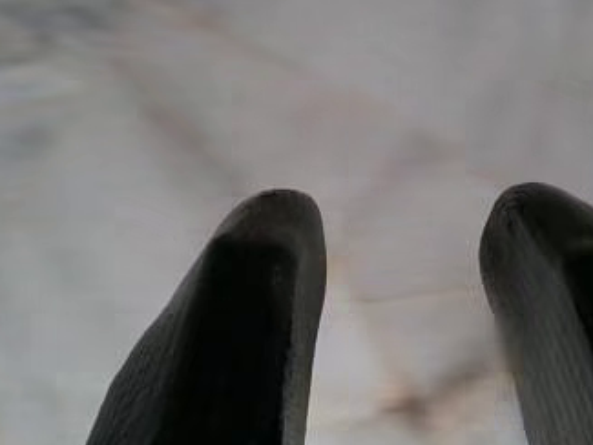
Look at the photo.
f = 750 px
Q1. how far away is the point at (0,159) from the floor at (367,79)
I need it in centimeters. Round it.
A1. 40 cm

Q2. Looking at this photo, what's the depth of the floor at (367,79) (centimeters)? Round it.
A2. 72 cm

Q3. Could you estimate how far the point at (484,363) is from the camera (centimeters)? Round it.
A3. 66 cm

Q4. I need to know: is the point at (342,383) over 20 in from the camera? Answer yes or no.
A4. yes

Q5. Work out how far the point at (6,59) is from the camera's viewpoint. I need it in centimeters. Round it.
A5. 80 cm

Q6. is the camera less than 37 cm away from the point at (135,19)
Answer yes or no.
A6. no

